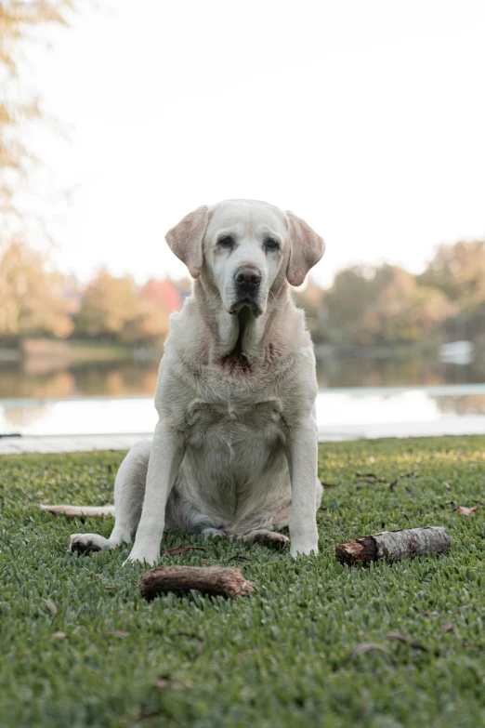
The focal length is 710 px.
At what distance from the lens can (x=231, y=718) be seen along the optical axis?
1.70 meters

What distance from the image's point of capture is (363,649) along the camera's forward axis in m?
2.12

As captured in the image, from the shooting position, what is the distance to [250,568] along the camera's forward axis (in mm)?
3061

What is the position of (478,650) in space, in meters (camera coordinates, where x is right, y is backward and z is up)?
(0.71, -2.15, -0.86)

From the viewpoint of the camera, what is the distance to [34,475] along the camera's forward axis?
18.7 feet

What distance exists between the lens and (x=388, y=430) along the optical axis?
9484 mm

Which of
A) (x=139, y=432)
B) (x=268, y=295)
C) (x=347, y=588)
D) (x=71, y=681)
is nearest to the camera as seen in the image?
(x=71, y=681)

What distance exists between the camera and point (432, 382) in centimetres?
2270

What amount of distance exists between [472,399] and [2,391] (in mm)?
12858

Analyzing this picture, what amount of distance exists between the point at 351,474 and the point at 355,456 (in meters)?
1.08

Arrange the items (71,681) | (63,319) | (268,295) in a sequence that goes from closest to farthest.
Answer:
(71,681) < (268,295) < (63,319)

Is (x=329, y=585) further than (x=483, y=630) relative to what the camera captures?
Yes

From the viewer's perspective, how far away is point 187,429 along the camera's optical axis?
3.56 m

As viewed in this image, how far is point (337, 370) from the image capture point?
33812 mm

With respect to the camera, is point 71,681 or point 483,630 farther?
point 483,630

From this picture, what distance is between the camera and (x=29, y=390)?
21.4 metres

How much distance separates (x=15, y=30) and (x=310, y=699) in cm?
1854

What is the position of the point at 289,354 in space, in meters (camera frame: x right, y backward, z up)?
(0.23, -3.56, 0.05)

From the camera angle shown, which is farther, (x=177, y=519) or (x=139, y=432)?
(x=139, y=432)

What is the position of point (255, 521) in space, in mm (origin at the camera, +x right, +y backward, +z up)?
(74, -3914, -860)

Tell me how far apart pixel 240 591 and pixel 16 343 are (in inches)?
2861

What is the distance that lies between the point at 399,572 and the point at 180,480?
4.59 feet

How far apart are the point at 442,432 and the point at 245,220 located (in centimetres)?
660
